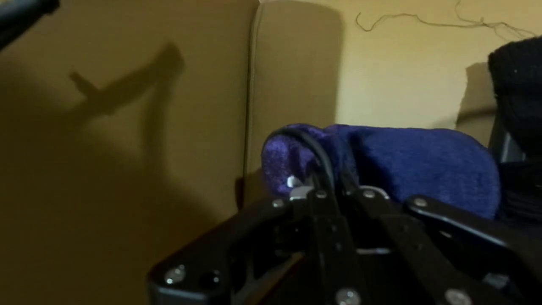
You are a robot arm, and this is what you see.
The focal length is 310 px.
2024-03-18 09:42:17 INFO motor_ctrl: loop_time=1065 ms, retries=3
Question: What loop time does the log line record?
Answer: 1065 ms

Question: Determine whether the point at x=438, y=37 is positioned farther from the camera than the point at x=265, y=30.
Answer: No.

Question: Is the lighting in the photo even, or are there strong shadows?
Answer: There are strong shadows

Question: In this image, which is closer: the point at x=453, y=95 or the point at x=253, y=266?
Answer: The point at x=253, y=266.

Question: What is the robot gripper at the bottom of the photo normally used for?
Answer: It is used for grasping and moving objects.

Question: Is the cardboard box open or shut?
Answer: Open

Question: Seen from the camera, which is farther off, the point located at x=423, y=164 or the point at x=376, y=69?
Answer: The point at x=376, y=69.

